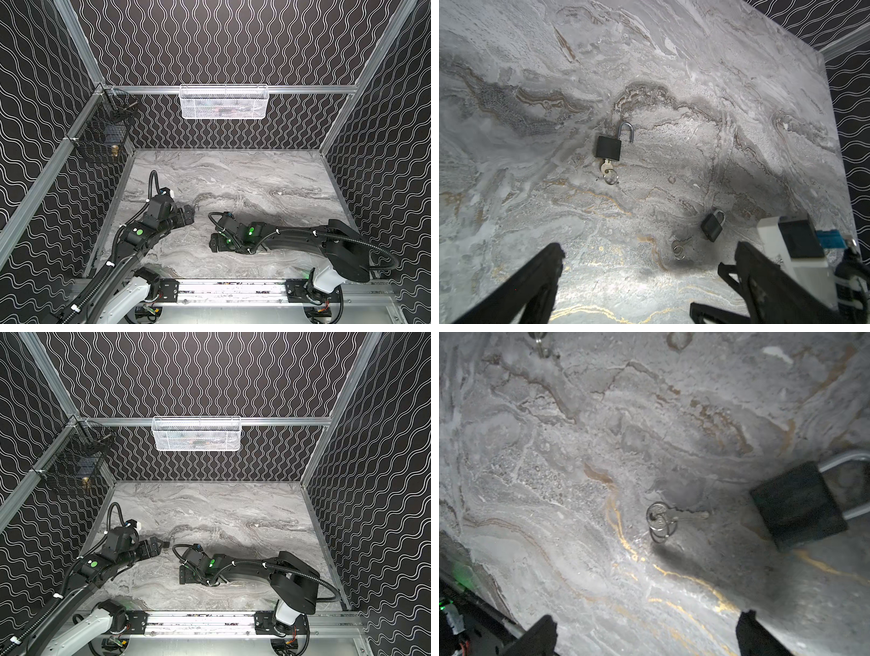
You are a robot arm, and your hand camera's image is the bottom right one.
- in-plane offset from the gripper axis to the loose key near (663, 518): 1.2cm to the right; 2.4cm up.
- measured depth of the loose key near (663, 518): 13.1cm.
